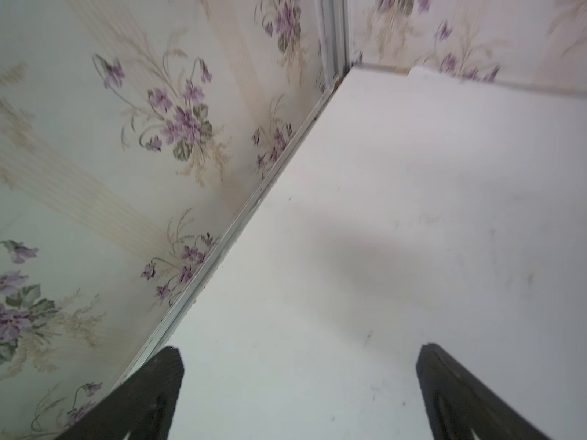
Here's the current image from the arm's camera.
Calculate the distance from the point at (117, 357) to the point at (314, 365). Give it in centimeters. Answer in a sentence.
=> From the point at (117, 357) to the point at (314, 365) it is 23.1 centimetres.
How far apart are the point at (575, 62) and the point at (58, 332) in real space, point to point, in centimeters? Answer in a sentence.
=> The segment joining the point at (575, 62) and the point at (58, 332) has a length of 66.6 centimetres.
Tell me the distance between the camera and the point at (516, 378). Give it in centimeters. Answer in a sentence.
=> The scene depth at the point at (516, 378) is 19.4 centimetres.
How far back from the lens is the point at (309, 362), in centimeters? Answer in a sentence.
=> The photo places the point at (309, 362) at a depth of 24.0 centimetres.
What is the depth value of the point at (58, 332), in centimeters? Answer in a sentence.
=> From the look of it, the point at (58, 332) is 23.7 centimetres from the camera.
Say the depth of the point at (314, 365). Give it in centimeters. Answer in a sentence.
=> The distance between the lens and the point at (314, 365) is 23.8 centimetres.
